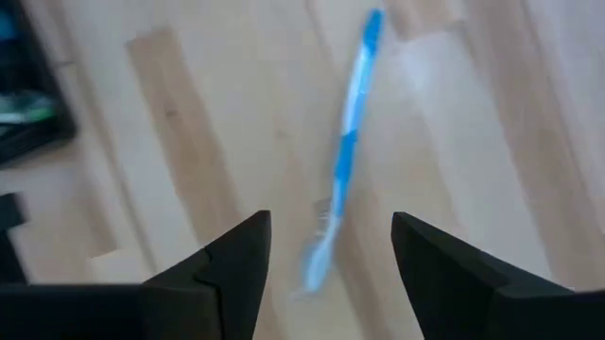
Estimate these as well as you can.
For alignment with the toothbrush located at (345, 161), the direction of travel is right.
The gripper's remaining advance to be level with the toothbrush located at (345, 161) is 98 mm.
